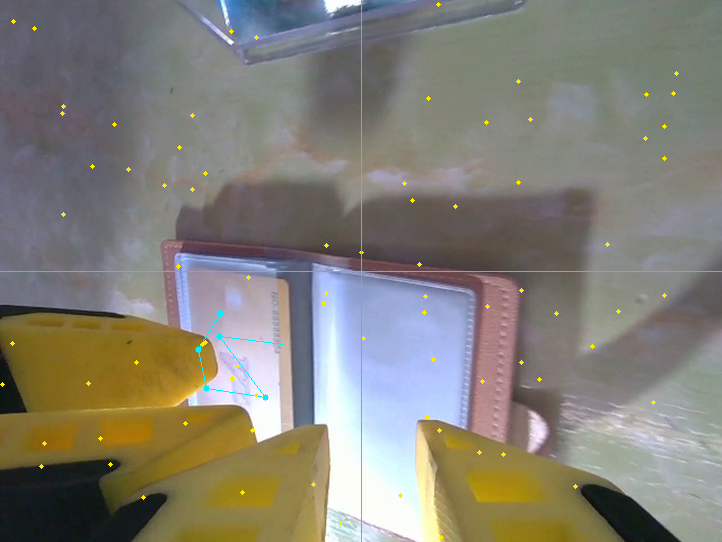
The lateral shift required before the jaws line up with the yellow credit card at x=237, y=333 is fifty-three millimetres to the left.
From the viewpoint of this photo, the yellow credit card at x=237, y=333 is one hundred seventy-eight millimetres away.
